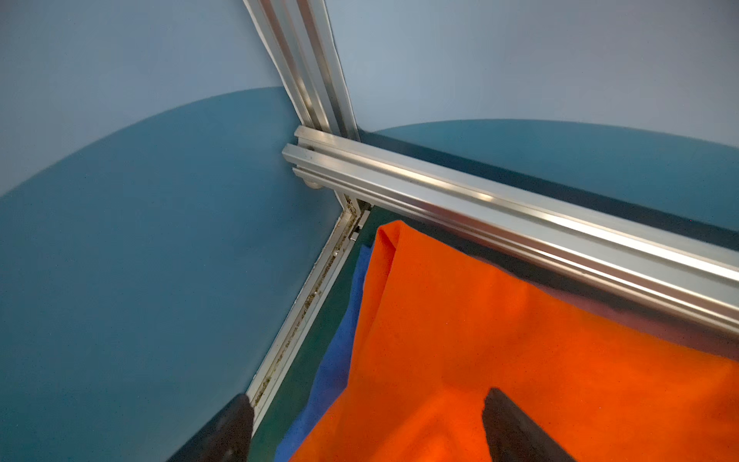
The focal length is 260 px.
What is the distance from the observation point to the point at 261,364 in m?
0.281

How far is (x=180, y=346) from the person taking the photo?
202 mm

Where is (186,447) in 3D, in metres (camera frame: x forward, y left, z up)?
(0.068, 0.048, -0.051)

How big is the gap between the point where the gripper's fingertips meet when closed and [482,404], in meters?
0.097

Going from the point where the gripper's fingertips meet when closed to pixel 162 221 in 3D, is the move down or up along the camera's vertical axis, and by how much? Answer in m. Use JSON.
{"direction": "up", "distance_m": 0.062}

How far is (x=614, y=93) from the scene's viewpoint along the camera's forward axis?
124 mm

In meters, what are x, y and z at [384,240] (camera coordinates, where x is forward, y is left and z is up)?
(0.200, -0.015, 0.001)

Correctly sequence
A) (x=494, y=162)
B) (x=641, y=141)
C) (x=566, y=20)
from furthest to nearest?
(x=494, y=162), (x=641, y=141), (x=566, y=20)

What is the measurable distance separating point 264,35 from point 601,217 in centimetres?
22.6

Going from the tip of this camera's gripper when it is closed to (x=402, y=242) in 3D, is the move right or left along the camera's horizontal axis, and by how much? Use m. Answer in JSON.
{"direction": "right", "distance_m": 0.029}

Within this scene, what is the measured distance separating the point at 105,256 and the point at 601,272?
11.11 inches

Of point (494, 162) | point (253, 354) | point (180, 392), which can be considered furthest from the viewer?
point (253, 354)

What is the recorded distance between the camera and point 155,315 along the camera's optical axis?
0.580 ft

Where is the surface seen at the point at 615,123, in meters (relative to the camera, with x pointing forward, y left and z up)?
(0.135, -0.131, 0.058)

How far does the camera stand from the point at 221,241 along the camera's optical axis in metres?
0.201

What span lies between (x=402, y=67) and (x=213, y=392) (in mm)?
303

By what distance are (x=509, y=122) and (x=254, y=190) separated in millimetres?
191

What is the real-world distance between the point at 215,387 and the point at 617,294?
12.83 inches

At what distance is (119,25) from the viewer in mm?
117

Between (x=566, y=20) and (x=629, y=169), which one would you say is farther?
(x=629, y=169)

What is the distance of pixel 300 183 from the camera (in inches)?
9.88

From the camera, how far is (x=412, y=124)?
0.650ft

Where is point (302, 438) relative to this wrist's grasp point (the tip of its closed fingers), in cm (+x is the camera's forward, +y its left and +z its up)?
(7.6, 4.1, -7.1)

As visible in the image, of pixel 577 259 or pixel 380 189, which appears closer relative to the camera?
pixel 577 259

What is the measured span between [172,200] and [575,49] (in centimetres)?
22.8

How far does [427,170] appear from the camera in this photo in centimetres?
19.0

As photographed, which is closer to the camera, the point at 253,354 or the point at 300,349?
the point at 300,349
